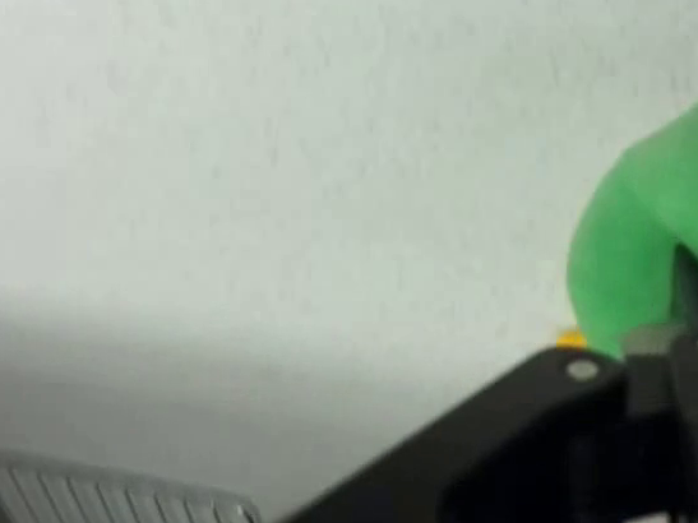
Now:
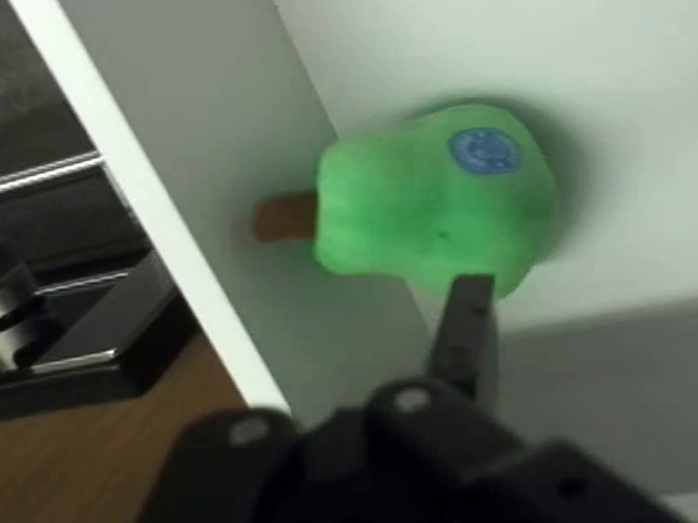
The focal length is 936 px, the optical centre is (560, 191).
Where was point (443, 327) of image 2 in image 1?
on the gripper
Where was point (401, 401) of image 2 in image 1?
on the gripper
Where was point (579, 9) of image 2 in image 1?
out of view
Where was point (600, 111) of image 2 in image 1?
out of view
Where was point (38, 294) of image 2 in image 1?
out of view
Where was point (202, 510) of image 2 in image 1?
on the gripper
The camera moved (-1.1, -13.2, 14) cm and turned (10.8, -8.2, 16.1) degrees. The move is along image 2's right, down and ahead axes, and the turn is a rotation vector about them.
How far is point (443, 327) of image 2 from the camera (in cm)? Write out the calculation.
In image 1: it moves with the camera, so can't triangulate
Estimated depth ≈ 13.7 cm
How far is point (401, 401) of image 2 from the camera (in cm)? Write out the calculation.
In image 1: it moves with the camera, so can't triangulate
Estimated depth ≈ 11.5 cm
